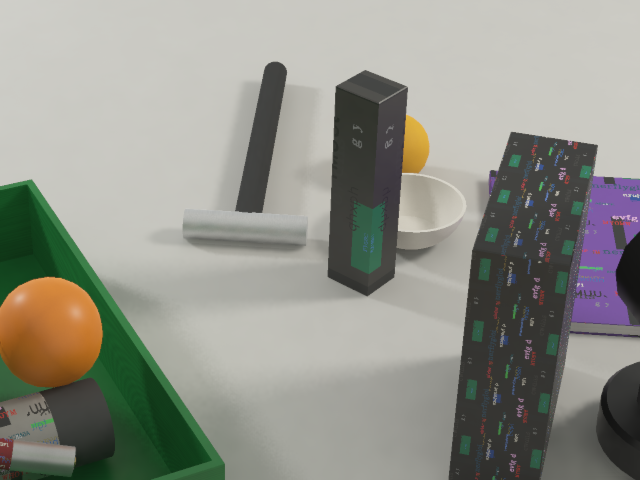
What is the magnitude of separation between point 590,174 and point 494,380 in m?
0.164

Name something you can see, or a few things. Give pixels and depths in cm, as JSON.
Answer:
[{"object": "box", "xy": [520, 308], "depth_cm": 102.5}, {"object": "battery", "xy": [37, 457], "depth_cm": 104.6}]

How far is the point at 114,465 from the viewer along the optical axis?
3.690 feet

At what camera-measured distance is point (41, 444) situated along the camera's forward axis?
1.053 metres

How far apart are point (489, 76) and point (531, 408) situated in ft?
2.195

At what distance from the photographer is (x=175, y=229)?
1395 millimetres

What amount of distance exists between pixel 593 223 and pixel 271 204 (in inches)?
11.70

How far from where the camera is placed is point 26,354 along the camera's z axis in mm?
1076

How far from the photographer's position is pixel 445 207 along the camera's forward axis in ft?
4.619

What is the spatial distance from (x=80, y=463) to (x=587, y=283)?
1.557ft

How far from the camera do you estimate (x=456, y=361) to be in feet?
4.088

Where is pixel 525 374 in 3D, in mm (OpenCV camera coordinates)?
(141, 92, 1053)

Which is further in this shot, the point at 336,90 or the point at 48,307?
the point at 336,90

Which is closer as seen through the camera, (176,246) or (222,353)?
(222,353)

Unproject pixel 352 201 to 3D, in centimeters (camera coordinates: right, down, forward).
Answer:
(2.7, -3.2, 127.9)

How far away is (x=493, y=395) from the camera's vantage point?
107.0cm

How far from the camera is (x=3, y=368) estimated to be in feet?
3.986

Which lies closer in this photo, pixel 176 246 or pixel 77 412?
pixel 77 412
